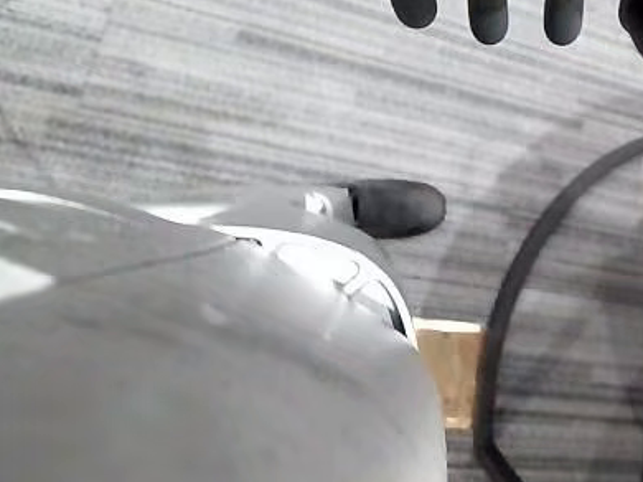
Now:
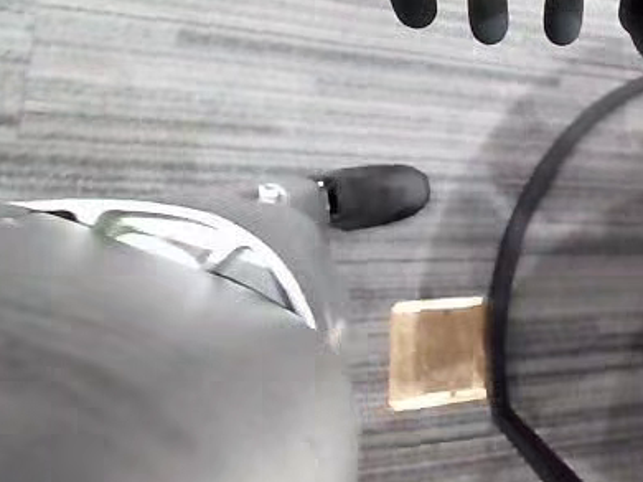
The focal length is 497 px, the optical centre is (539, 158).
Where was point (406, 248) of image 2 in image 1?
[415, 265]
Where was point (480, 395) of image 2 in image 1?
[464, 424]
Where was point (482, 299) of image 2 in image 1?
[480, 327]
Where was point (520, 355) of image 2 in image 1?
[510, 391]
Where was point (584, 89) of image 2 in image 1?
[604, 136]
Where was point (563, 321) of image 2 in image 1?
[556, 361]
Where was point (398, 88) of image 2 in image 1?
[430, 110]
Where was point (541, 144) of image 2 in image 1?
[556, 182]
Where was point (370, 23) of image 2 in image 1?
[412, 46]
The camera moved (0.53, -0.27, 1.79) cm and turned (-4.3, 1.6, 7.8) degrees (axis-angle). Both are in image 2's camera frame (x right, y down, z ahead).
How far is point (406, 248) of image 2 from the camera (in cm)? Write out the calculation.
Same point in image 1: (415, 265)
Lens distortion: small
With the camera's turn undone = (415, 265) rotated by (4.3, -1.6, -7.8) degrees = (415, 244)
Parallax in x = 415 - 406 = 9 px, too small to triangulate
Depth by eye ≈ 61.3 cm
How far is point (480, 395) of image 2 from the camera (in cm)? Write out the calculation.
Same point in image 1: (464, 424)
Lens distortion: small
With the camera's turn undone = (464, 424) rotated by (4.3, -1.6, -7.8) degrees = (486, 387)
Parallax in y = 387 - 395 = -8 px, too small to triangulate
Depth by eye ≈ 63.1 cm
